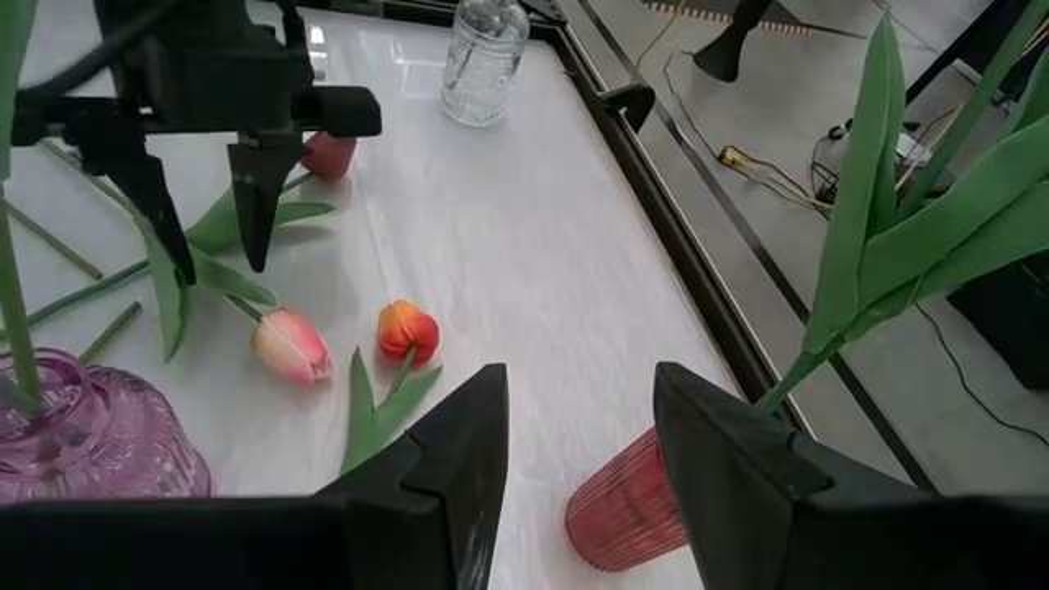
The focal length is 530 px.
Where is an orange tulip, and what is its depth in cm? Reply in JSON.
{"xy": [410, 328], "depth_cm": 31.4}
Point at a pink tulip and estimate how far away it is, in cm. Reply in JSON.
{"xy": [289, 346], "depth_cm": 28.1}
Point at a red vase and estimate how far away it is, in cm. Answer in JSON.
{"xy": [625, 526], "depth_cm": 25.4}
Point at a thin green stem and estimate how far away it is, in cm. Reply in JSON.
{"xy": [128, 313], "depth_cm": 29.3}
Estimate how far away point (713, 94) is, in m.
2.731
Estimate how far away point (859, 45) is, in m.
3.891
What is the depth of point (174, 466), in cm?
20.1
